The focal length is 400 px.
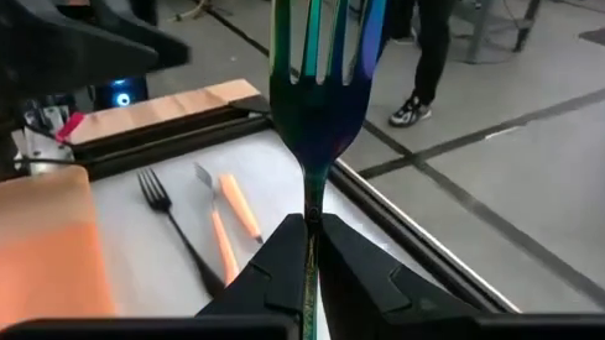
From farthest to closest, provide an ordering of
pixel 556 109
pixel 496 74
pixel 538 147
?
pixel 496 74, pixel 556 109, pixel 538 147

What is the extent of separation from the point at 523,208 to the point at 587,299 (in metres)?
0.48

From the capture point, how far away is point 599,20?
3984mm

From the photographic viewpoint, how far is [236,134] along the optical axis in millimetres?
593

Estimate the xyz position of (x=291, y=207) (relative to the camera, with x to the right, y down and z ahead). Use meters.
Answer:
(-0.014, 0.044, 0.480)

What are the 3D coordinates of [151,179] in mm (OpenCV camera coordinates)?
(-190, 12, 498)

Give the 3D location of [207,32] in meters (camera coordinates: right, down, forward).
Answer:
(-0.835, -1.198, 3.471)

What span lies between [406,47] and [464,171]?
166.5 centimetres

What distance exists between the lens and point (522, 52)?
333.3 cm

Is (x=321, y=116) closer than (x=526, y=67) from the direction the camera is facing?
Yes

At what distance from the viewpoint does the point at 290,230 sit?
94mm

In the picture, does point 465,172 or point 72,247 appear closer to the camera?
point 72,247

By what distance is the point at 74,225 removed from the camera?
17.06 inches

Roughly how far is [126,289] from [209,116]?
1.025 feet

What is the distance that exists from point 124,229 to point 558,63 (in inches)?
140.79

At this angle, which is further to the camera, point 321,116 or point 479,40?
point 479,40

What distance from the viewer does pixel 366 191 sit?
49.0 cm

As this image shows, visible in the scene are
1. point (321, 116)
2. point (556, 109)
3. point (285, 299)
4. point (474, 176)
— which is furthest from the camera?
point (556, 109)

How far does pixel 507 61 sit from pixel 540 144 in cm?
118.9

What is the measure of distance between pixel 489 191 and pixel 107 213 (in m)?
1.84

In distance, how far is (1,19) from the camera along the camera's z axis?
176 mm

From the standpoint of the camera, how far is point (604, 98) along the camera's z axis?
2727 mm

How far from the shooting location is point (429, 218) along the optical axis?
1.77 meters
